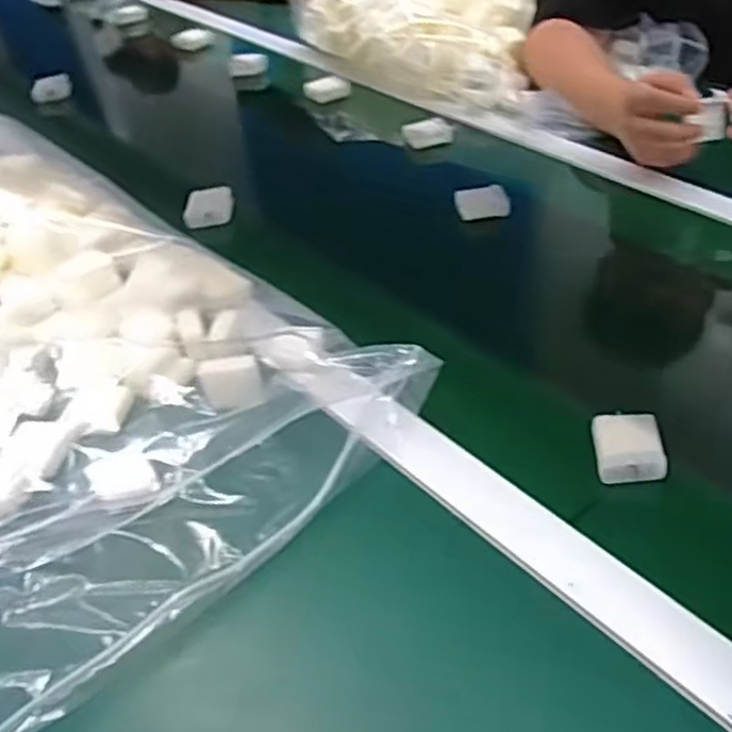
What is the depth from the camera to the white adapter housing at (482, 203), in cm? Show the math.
Edge pixels: (455, 208), (509, 199)
Actual span parallel to the image plane ≈ 5.9 cm
Span in the image = √((509 - 455)² + (208 - 199)²) = 55 px
Focal length ≈ 760 px
Depth = focal length · actual span / span in the image = 760 · 5.9 / 55 = 81.5 cm
